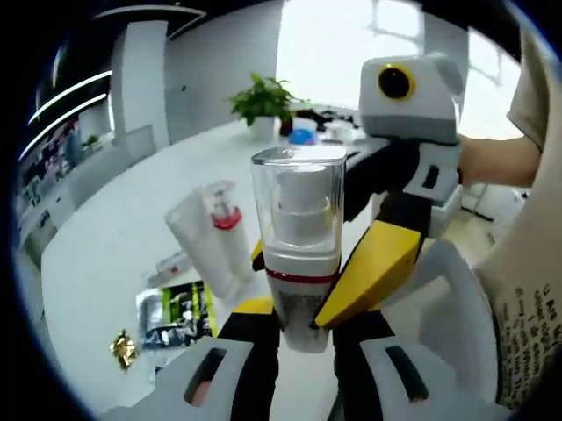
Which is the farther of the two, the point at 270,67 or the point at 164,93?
the point at 164,93

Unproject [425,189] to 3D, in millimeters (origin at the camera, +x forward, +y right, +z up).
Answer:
(75, 61, 13)

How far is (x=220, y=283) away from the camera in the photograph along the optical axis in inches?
8.59

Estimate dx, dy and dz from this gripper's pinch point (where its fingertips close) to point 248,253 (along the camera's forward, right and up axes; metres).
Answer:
(0.152, -0.074, -0.009)

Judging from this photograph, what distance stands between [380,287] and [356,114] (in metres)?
1.685

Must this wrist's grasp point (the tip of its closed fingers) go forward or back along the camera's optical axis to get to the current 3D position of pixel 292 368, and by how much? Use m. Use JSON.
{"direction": "forward", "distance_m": 0.059}

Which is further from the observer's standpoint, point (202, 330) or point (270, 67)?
point (270, 67)

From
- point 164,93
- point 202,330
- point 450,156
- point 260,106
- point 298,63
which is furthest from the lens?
point 164,93

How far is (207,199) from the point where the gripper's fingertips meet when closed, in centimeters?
13.5

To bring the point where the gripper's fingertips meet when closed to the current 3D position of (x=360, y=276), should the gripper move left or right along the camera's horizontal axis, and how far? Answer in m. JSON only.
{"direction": "right", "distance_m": 0.023}

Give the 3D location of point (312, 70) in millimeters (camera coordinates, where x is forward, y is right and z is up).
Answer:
(1709, 159, 1715)

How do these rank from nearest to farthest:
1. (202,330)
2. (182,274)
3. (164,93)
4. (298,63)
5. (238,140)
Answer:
(202,330) < (182,274) < (238,140) < (298,63) < (164,93)

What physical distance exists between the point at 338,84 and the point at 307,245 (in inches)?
91.72

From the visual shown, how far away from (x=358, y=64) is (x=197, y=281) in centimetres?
237.9

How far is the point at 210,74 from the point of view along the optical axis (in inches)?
74.35

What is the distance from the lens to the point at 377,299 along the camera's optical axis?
2.54 inches

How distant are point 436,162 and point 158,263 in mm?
399

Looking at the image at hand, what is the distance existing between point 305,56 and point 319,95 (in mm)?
551

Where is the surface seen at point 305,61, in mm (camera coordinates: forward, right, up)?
(1654, 76, 1827)

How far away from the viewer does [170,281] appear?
26.5cm

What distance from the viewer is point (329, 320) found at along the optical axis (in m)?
0.055

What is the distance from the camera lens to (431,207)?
6.8 centimetres

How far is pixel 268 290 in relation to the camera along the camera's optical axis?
28.1cm

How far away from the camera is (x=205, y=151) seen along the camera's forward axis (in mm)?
794

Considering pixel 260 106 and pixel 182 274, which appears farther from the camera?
pixel 260 106

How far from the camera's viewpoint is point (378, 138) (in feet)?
0.424

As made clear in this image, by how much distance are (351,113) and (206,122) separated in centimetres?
220.4
